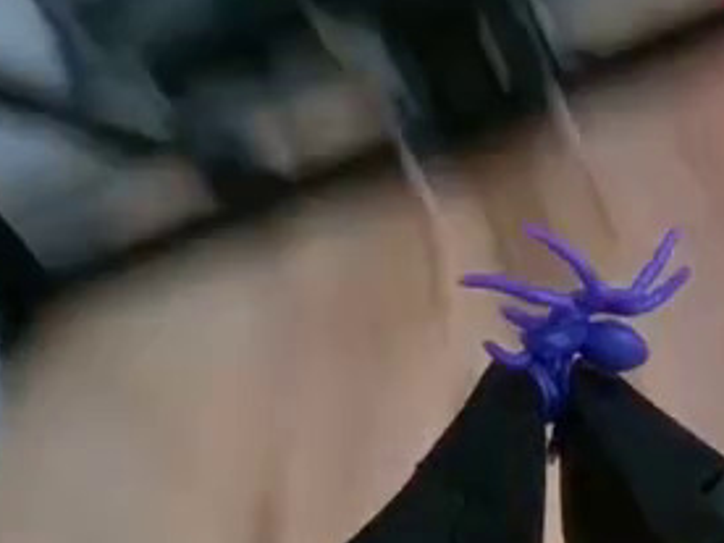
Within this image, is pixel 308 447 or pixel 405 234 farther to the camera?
pixel 405 234

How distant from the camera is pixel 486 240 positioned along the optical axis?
0.478 meters

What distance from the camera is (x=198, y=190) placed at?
2.175 feet

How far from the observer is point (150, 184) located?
2.330 ft

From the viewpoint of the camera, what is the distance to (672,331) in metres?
0.361

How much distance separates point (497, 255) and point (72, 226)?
38.8 cm

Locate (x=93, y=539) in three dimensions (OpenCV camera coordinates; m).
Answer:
(-0.129, 0.131, 0.442)

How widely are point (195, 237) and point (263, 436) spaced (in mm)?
234

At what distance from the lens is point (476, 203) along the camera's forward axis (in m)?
0.510

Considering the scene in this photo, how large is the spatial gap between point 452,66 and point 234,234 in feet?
0.644

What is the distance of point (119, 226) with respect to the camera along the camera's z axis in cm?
67.1

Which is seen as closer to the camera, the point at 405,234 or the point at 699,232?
the point at 699,232

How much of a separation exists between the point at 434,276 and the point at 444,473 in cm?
40.3

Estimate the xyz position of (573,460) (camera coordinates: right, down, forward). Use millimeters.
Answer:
(22, 20, 87)

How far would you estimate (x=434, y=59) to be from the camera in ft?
1.799

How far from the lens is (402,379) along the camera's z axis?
1.385 ft

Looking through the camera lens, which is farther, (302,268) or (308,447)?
(302,268)
